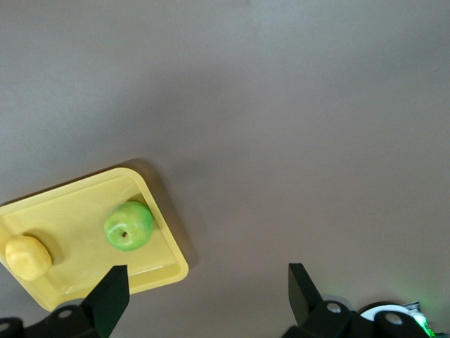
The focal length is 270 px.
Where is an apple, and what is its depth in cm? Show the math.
Position in the image: (130, 224)
Endpoints: (106, 238), (152, 215)
Apparent size = sqrt((152 - 106)^2 + (238 - 215)^2) = 51 px
True size ≈ 8.2 cm
Depth = focal length * true size / apparent size = 270 * 8.2 / 51 = 43.4 cm
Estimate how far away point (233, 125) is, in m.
0.45
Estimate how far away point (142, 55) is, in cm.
40.1
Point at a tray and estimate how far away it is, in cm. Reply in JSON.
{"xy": [84, 200], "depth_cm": 49.4}
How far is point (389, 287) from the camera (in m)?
0.61
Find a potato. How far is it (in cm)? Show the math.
Position in the image: (27, 256)
Endpoints: (15, 237), (39, 277)
Apparent size = sqrt((39 - 15)^2 + (277 - 237)^2) = 47 px
True size ≈ 8.5 cm
Depth = focal length * true size / apparent size = 270 * 8.5 / 47 = 48.8 cm
